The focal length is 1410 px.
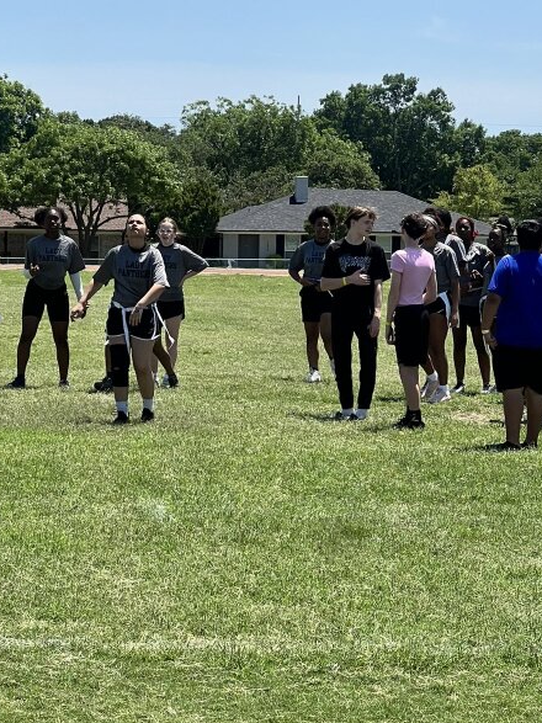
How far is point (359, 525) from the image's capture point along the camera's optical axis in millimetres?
9087

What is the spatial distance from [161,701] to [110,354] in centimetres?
795

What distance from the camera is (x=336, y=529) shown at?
9.00 meters

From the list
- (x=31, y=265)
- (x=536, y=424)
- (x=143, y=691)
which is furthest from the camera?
(x=31, y=265)

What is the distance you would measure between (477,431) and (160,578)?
595cm

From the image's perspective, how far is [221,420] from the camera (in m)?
13.6

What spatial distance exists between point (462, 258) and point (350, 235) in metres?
3.13

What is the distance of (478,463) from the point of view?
1118 centimetres

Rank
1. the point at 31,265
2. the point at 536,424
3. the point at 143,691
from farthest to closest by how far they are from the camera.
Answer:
1. the point at 31,265
2. the point at 536,424
3. the point at 143,691

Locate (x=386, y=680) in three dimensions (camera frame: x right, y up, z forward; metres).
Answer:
(0.51, -1.41, 6.23)

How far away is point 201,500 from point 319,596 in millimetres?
2390

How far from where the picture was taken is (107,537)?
870 cm

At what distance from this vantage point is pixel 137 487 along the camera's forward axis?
10.2 m

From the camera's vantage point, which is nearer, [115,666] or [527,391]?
[115,666]

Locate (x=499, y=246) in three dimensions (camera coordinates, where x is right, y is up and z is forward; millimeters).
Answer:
(2639, 1321, 16401)

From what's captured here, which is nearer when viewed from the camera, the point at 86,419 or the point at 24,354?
the point at 86,419

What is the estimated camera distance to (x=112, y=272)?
539 inches

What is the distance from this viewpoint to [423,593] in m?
7.60

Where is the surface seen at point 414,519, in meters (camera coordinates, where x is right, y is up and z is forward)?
(0.95, -1.04, 9.29)

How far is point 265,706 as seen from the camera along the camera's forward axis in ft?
19.3

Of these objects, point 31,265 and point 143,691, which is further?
point 31,265

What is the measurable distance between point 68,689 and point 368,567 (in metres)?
2.55

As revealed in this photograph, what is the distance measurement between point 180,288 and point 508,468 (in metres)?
6.48
